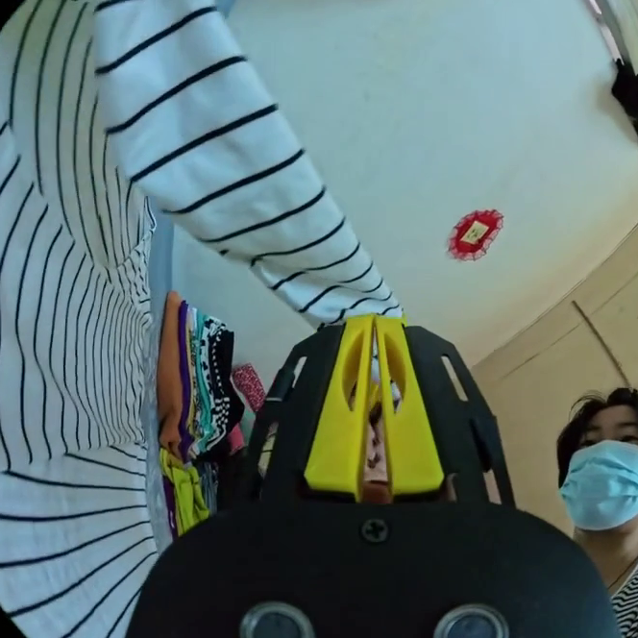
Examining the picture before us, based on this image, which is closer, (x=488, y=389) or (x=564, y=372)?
(x=564, y=372)

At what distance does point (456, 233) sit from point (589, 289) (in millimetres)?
2514

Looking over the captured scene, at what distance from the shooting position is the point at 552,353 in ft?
7.944

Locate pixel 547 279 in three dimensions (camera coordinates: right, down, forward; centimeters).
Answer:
(198.5, -38.1, 180.5)

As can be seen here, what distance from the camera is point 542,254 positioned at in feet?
4.858

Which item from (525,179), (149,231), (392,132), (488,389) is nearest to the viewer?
(149,231)

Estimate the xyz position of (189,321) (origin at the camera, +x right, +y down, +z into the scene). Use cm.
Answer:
(-47.8, 0.6, 95.3)

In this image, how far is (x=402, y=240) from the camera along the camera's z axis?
116.4cm

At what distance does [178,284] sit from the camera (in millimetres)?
1080

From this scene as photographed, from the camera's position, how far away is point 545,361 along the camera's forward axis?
8.194 feet

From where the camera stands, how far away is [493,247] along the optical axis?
51.77 inches

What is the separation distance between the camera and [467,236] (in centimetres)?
121.5

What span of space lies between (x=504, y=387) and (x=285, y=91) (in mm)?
3795

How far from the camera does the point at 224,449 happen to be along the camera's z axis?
1.262m

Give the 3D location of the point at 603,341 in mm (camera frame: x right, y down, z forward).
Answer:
(3145, 232, 1890)

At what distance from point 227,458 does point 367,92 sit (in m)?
1.635

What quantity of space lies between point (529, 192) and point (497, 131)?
0.482 m

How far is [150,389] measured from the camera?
674 millimetres

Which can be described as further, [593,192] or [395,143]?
[593,192]

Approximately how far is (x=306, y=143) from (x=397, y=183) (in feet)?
1.232

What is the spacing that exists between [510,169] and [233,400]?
146.5 centimetres

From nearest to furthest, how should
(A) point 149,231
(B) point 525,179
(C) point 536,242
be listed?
(A) point 149,231 < (B) point 525,179 < (C) point 536,242

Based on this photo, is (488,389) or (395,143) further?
(488,389)
